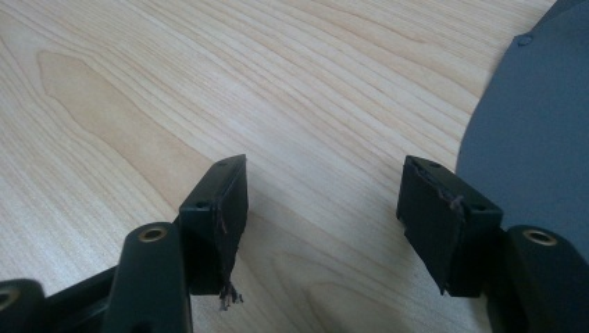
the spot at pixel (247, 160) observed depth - 121mm
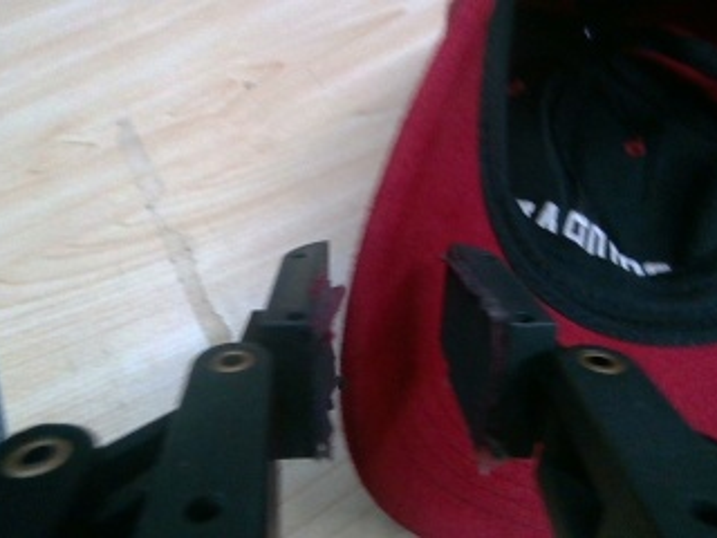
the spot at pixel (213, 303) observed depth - 188mm
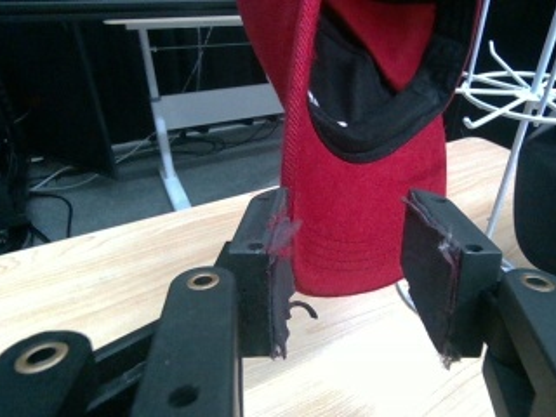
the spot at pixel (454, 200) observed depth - 514mm
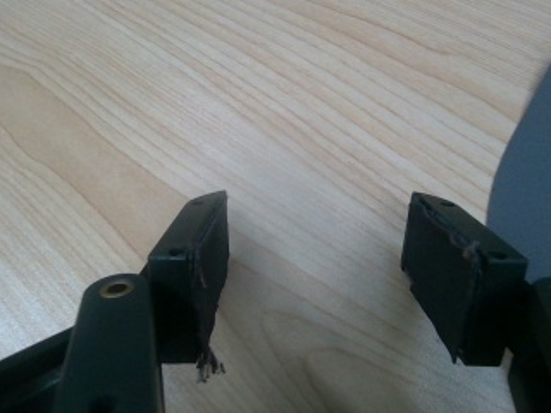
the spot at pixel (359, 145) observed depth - 132mm
